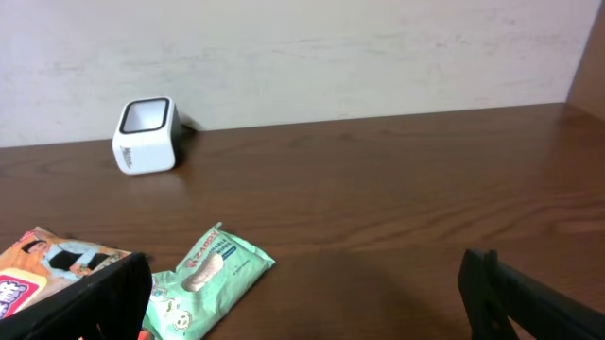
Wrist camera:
Now find how far the surface at (517,213) is from the surface at (426,212). Roughly is fine.

Approx. 4 inches

Need the camera-distance difference: the surface at (219,127) minus the surface at (513,282). Roughly is fine.

Approx. 21 inches

Estimate depth: the surface at (86,205). Roughly is fine.

Approx. 17 inches

Which is nearer in depth, the surface at (517,213) or the surface at (220,41)?

The surface at (517,213)

Please verify whether the lens is less than 8 inches from the surface at (426,212).

No

